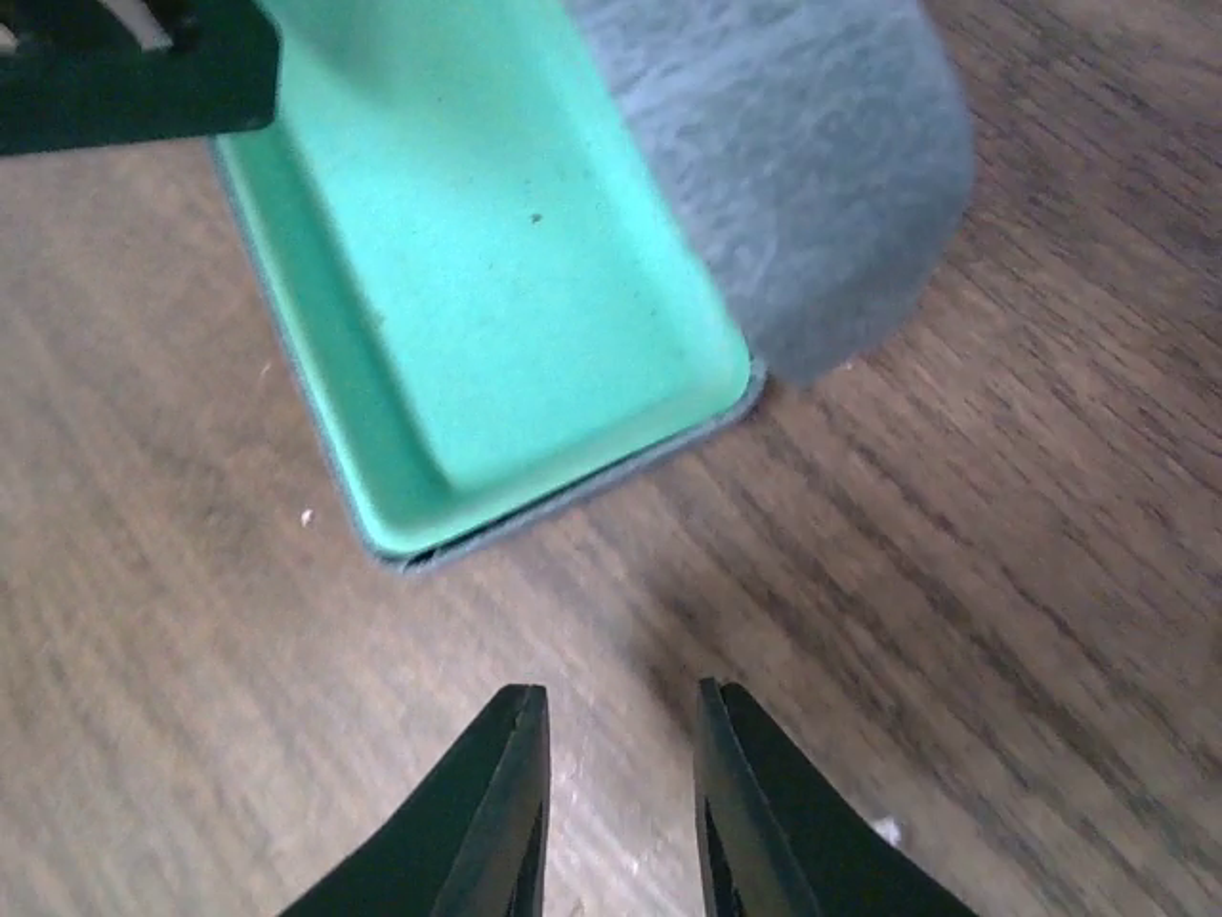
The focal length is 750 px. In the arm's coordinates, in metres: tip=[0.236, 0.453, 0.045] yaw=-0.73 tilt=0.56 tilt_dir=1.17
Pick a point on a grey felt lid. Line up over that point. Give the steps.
Grey felt lid: at (799, 128)
Spot straight below the gripper: (652, 684)
Error right in the image: about 0.022 m
Error up in the image: about 0.046 m
Image right, in the arm's axes = (cos(yaw), sin(yaw)) = (cos(-0.73), sin(-0.73)) = (0.745, -0.667)
Image up, in the arm's axes = (-sin(yaw), cos(yaw)) = (0.667, 0.745)
Move = error right * image right + error up * image up = 0.022 * (0.745, -0.667) + 0.046 * (0.667, 0.745) = (0.047, 0.020) m
Goal = tip + move = (0.236, 0.453) + (0.047, 0.020) = (0.283, 0.473) m
Distance to move = sqrt(0.047^2 + 0.020^2) = 0.051 m
Lined up already (within 0.02 m)? 0.051 >= 0.02, so no
